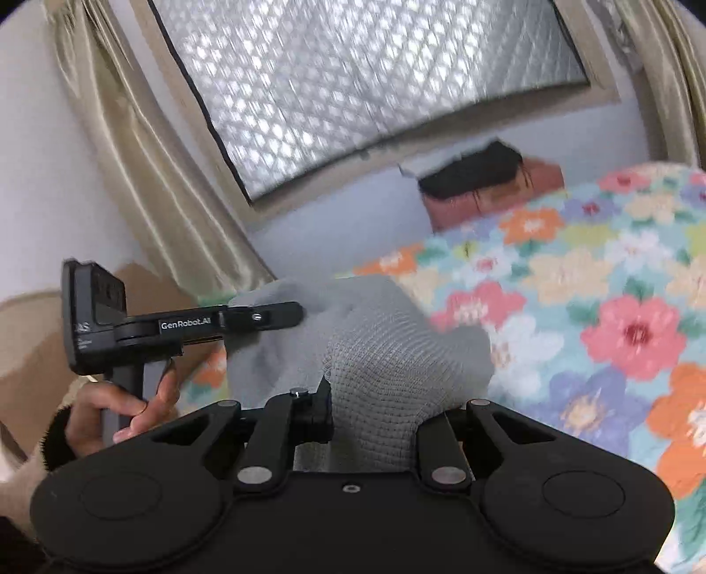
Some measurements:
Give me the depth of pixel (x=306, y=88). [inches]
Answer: 35.7
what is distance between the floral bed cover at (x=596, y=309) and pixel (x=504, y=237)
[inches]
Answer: 10.2
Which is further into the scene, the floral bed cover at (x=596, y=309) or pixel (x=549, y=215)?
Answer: pixel (x=549, y=215)
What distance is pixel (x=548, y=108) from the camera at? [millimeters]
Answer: 858
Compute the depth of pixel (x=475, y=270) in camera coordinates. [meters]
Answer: 0.511
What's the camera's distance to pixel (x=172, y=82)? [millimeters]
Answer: 863
